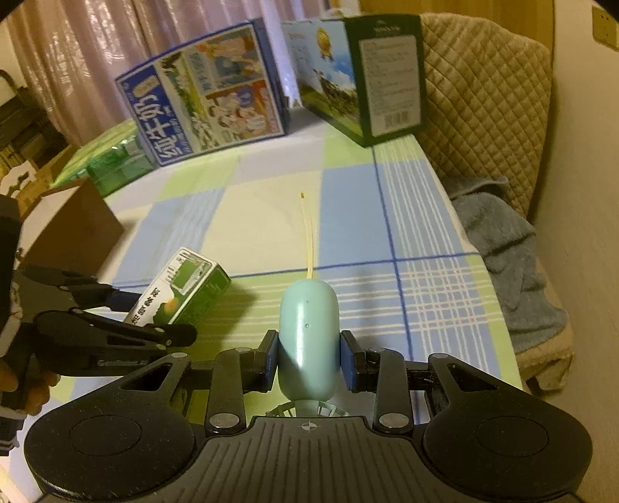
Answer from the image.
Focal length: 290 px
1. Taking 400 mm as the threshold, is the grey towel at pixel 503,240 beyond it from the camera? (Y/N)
Y
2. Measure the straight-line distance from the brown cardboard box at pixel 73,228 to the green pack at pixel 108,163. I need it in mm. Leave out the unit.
237
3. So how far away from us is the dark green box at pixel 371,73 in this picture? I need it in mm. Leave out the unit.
318
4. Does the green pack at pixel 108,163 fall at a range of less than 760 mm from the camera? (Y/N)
Y
